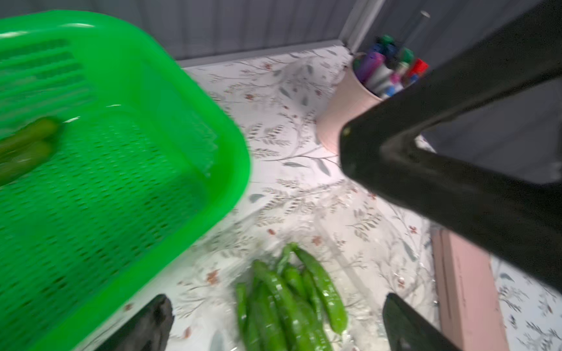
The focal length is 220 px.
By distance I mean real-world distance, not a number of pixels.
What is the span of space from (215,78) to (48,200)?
0.272 meters

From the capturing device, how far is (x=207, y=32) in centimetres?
39.0

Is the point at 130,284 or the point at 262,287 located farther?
the point at 262,287

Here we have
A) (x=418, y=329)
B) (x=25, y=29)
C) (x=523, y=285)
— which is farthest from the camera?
(x=523, y=285)

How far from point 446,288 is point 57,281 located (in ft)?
1.464

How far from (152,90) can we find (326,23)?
45.4 centimetres

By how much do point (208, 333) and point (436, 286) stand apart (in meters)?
0.309

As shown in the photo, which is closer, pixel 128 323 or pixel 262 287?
pixel 128 323

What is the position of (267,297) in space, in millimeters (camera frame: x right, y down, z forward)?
(-14, 111, 209)

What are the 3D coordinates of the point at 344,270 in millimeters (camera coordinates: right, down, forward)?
(82, 116, 285)

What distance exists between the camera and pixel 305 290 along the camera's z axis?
0.776ft

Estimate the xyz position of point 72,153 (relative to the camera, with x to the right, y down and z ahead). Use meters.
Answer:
(-0.243, -0.024, 0.247)

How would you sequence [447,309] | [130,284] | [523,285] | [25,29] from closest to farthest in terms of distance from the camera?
[130,284] < [25,29] < [447,309] < [523,285]

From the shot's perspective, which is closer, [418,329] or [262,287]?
[418,329]

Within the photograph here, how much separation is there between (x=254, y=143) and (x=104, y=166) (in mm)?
191

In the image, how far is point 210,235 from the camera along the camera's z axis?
255mm

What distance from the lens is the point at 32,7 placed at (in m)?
0.252

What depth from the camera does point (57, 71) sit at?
0.231m

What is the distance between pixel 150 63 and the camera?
0.233m

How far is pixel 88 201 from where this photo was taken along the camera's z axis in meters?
0.230

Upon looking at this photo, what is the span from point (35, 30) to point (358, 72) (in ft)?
1.150

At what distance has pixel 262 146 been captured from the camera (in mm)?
338

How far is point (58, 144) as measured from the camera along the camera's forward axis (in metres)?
0.246
